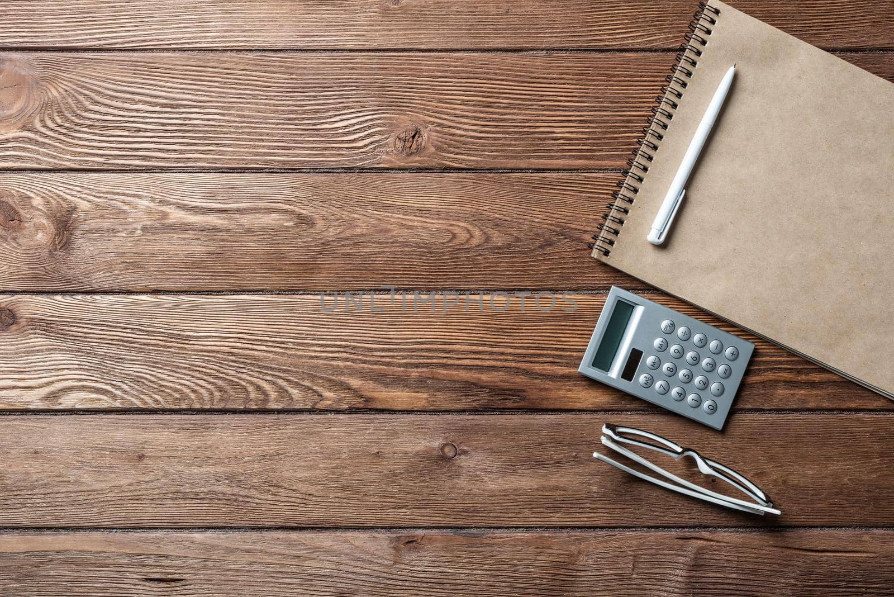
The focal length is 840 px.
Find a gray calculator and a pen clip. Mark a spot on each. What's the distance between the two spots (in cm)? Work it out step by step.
Gray calculator: pixel (667, 358), depth ≈ 59.9 cm
Pen clip: pixel (669, 221), depth ≈ 59.6 cm
Gap across the image ≈ 9.7 cm
Depth gap = 59.9 − 59.6 = 0.3 cm
Total distance = √(gap across the image² + depth gap²) = √(9.7² + 0.3²) = 9.7 cm
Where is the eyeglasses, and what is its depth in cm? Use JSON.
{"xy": [682, 484], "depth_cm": 59.6}
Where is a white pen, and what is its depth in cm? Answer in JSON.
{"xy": [689, 162], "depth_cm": 59.6}
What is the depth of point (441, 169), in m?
0.616
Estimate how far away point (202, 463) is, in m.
0.607
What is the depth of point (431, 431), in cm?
60.9
